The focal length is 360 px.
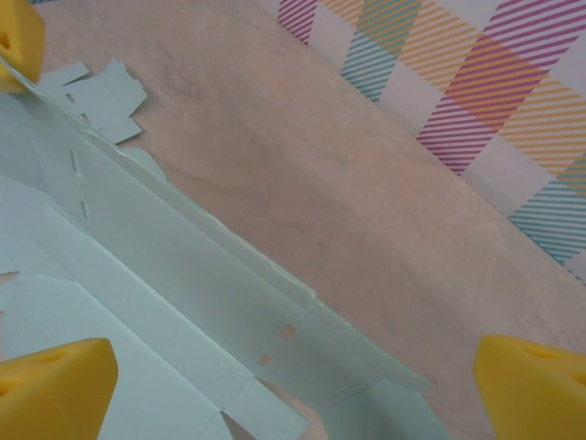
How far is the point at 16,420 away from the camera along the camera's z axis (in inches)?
2.46

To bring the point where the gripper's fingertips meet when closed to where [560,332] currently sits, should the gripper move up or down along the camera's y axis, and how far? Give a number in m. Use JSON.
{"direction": "down", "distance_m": 0.092}

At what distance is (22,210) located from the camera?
0.385 meters

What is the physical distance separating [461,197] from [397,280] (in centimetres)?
17.6

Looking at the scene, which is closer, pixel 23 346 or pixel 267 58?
pixel 23 346

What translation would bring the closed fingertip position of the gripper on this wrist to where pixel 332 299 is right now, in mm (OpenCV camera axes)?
(46, 49, 296)

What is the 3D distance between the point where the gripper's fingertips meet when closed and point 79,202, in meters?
0.186

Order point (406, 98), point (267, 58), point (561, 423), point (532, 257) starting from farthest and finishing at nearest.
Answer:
1. point (267, 58)
2. point (406, 98)
3. point (532, 257)
4. point (561, 423)

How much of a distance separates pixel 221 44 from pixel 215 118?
18.2 centimetres

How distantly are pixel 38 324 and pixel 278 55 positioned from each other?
1.707ft

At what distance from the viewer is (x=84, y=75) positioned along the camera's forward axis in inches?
20.19

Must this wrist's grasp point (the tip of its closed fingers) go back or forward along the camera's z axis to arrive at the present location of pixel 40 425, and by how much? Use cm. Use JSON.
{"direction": "back", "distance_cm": 2.5}

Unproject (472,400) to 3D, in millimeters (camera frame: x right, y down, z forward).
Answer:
(183, 177, 353)

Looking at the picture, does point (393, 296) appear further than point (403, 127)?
No

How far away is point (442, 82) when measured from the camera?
0.487 metres

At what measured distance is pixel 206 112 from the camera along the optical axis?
0.512 meters

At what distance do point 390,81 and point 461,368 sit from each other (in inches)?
16.05

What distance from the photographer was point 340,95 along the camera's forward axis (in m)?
0.580

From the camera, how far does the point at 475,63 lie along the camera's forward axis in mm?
443

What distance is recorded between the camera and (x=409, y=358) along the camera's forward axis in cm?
36.6

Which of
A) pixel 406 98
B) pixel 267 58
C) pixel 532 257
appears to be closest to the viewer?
pixel 532 257

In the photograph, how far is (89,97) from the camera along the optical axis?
490 millimetres

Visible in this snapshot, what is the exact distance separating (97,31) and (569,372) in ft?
2.310

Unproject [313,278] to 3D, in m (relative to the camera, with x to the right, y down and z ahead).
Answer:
(0.027, 0.063, 0.398)

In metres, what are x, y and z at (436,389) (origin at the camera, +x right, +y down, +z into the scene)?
(0.146, 0.166, 0.354)

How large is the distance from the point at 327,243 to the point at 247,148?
171mm
